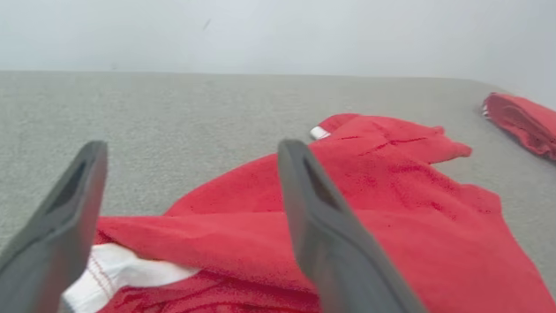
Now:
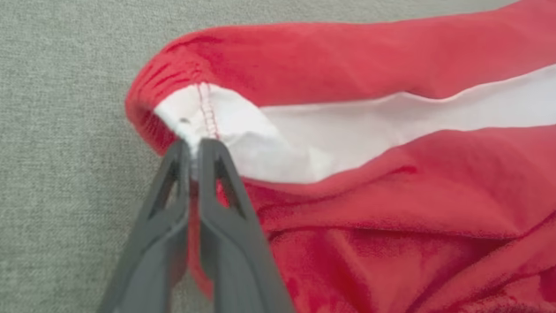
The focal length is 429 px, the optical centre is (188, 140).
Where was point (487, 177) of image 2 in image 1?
hidden
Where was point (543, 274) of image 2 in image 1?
out of view
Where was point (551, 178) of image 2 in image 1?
[399, 242]
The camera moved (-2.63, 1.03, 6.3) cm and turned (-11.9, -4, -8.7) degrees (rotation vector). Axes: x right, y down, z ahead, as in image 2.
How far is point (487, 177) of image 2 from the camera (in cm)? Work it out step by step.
Same point in image 1: hidden, so can't triangulate
Depth ≈ 17.8 cm
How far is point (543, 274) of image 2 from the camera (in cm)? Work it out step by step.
Same point in image 1: out of view, so can't triangulate
Depth ≈ 16.5 cm
